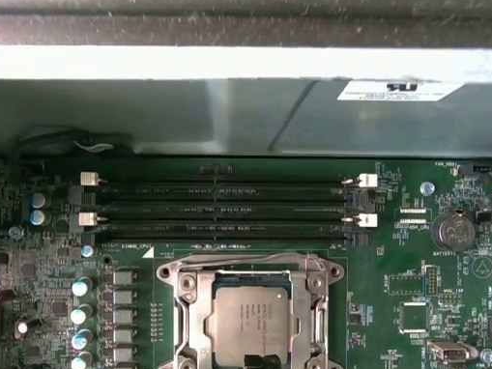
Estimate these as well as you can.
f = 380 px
To bring the cpu cover @ (319, 313) over to the coin battery, does the robot need to move it down or up in the image? -> up
Taking the coin battery as the fixed target, in which direction, right or left, must the cpu cover @ (319, 313) travel within the frame? -> right
The coin battery narrower than 4 cm? -> yep
